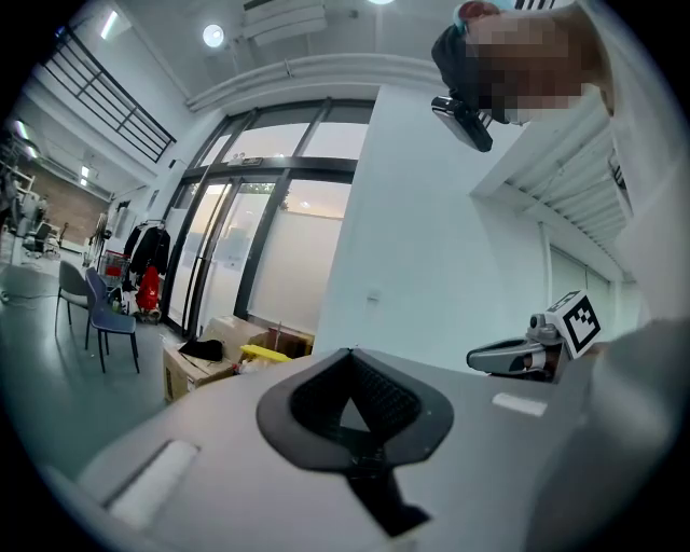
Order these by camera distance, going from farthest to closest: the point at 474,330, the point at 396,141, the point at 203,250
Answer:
the point at 203,250, the point at 396,141, the point at 474,330

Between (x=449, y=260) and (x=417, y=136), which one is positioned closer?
(x=449, y=260)

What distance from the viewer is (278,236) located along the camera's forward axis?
67.39 inches

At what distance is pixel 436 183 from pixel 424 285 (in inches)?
40.11

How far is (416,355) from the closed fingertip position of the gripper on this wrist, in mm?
1280

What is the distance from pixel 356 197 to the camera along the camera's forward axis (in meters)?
1.38

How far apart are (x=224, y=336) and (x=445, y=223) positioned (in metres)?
2.10

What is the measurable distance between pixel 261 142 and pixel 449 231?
9.707ft

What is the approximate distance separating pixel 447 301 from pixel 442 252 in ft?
1.32

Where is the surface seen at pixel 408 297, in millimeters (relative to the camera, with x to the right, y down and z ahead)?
(462, 181, 1208)

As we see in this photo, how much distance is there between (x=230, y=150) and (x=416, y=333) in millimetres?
3824

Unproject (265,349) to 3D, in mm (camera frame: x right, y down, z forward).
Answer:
(-517, 480, 908)

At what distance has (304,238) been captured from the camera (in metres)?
1.68

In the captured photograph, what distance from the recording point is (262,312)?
1.59 meters

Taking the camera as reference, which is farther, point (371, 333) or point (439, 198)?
point (439, 198)

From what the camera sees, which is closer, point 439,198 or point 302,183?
point 439,198

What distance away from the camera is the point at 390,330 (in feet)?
3.85

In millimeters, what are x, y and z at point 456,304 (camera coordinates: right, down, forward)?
(877, 251, 1168)

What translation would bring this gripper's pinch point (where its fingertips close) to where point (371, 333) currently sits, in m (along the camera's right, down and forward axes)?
(0.168, 0.400, 1.071)

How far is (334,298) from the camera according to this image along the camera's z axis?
1230 mm

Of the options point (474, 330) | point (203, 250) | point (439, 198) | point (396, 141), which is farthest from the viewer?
point (203, 250)

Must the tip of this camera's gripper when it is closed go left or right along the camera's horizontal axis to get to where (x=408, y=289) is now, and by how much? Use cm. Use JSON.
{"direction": "right", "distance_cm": 45.6}

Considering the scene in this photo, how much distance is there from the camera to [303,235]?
5.547ft

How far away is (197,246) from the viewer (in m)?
1.77

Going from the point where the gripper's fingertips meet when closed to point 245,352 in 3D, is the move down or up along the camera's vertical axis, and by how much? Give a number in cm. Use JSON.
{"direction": "down", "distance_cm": 50.7}

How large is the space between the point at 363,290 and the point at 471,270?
3.121 feet

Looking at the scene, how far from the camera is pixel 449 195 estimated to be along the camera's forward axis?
4.389ft
